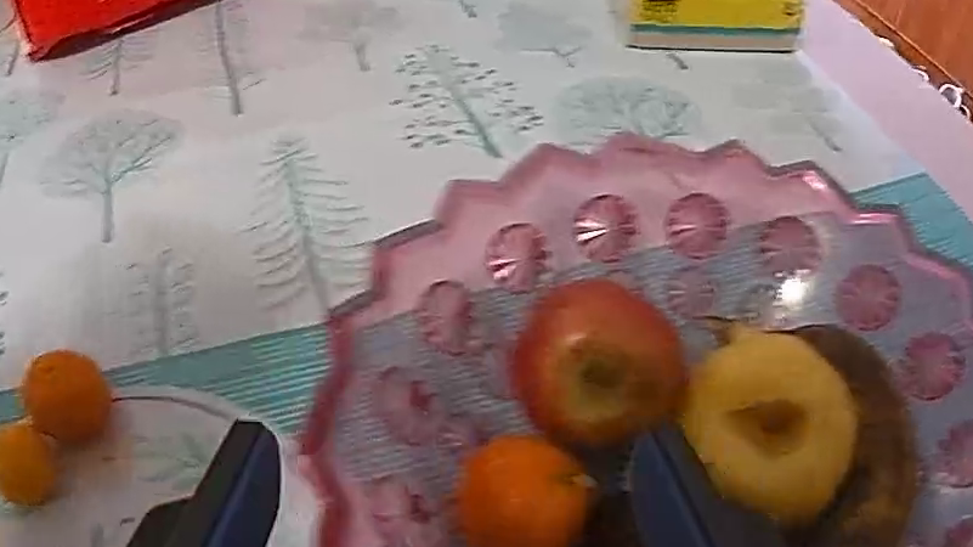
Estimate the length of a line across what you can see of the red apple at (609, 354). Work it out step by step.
Physical size: about 6.1 cm
Endpoints: (518, 400), (670, 324)
Size in the image = sqrt((670 - 518)^2 + (400 - 324)^2) = 170 px
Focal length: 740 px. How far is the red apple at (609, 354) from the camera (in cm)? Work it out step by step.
Depth = focal length * physical size / size in the image = 740 * 6.1 / 170 = 26.6 cm
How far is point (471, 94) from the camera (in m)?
0.467
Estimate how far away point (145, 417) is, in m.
0.302
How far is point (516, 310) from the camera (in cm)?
30.3
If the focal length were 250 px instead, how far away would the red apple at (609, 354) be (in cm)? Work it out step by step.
Depth = focal length * physical size / size in the image = 250 * 6.1 / 170 = 9.0 cm
